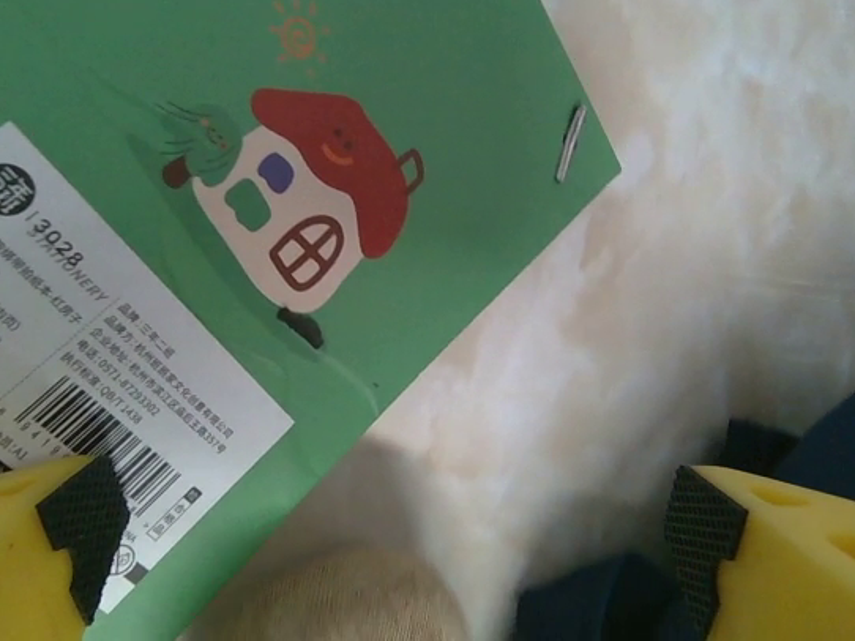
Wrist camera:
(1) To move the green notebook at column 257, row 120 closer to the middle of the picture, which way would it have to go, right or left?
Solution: right
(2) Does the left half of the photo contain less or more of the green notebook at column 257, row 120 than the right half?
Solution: more
